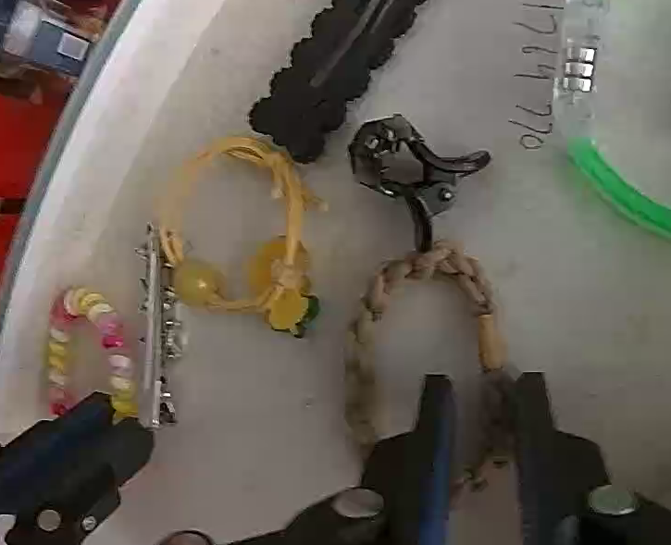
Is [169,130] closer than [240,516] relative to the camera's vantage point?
No

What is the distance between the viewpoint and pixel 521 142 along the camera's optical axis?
124 millimetres

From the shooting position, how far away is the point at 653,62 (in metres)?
0.11

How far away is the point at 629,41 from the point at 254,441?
0.14 meters

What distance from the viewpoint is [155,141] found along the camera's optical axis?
188 mm

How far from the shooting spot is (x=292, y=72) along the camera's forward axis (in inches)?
5.92

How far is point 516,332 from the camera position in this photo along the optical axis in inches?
4.88

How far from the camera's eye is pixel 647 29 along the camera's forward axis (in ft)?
0.35

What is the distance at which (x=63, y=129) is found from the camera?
0.554ft

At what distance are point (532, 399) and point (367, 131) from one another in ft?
0.23

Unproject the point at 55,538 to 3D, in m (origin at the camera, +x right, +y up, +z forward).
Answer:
(-0.078, -0.069, 0.127)

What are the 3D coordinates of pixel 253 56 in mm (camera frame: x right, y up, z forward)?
(-28, 66, 168)

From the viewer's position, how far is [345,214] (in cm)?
14.6

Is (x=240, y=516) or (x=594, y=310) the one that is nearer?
(x=594, y=310)

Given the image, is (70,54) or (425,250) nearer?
(425,250)

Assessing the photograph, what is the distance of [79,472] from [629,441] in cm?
14.7

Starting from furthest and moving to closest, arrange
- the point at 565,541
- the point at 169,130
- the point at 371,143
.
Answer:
the point at 169,130 → the point at 371,143 → the point at 565,541

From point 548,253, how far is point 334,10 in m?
0.09

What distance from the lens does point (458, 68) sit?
0.13 metres

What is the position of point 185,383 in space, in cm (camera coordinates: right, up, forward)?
(-4.8, -3.4, 17.3)

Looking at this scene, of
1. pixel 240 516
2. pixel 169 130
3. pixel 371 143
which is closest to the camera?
pixel 371 143

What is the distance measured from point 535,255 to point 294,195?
6.2cm

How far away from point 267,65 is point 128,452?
0.409 feet
